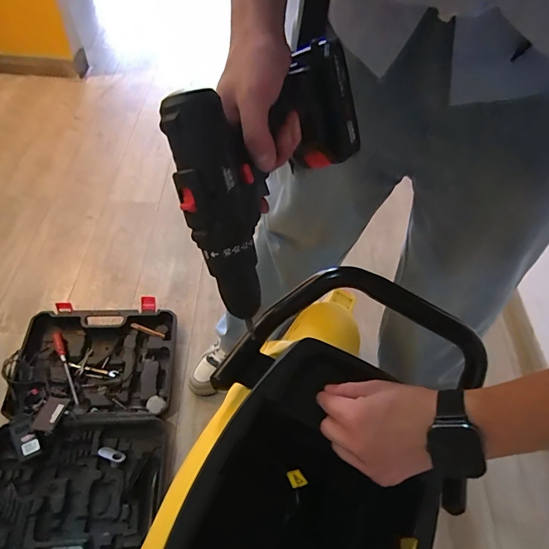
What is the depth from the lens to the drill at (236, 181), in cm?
36.7
